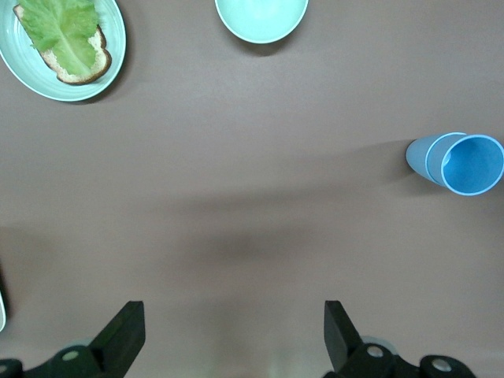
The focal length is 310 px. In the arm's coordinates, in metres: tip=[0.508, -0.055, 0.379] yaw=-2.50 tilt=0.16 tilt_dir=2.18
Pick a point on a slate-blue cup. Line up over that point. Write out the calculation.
Slate-blue cup: at (421, 156)
Spot straight below the gripper: (249, 175)
Gap right in the picture ≈ 0.268 m
Gap up in the picture ≈ 0.035 m
Picture right, in the arm's axes = (cos(yaw), sin(yaw)) = (cos(-2.50), sin(-2.50)) = (-0.801, -0.598)
Picture up, in the arm's axes = (-sin(yaw), cos(yaw)) = (0.598, -0.801)
Move = gap right × picture right + gap up × picture up = 0.268 × (-0.801, -0.598) + 0.035 × (0.598, -0.801) = (-0.194, -0.188) m
Goal = tip + move = (0.508, -0.055) + (-0.194, -0.188) = (0.314, -0.243) m
Length of the move = √((-0.194)² + (-0.188)²) = 0.270 m
Already lined up (within 0.02 m)? 0.270 ≥ 0.02, so no
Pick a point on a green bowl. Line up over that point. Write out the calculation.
Green bowl: at (261, 17)
Spot straight below the gripper: (249, 175)
Gap right in the picture ≈ 0.025 m
Gap up in the picture ≈ 0.247 m
Picture right, in the arm's axes = (cos(yaw), sin(yaw)) = (cos(-2.50), sin(-2.50)) = (-0.801, -0.598)
Picture up, in the arm's axes = (-sin(yaw), cos(yaw)) = (0.598, -0.801)
Move = gap right × picture right + gap up × picture up = 0.025 × (-0.801, -0.598) + 0.247 × (0.598, -0.801) = (0.128, -0.213) m
Goal = tip + move = (0.508, -0.055) + (0.128, -0.213) = (0.636, -0.268) m
Length of the move = √(0.128² + (-0.213)²) = 0.249 m
Already lined up (within 0.02 m)? 0.249 ≥ 0.02, so no
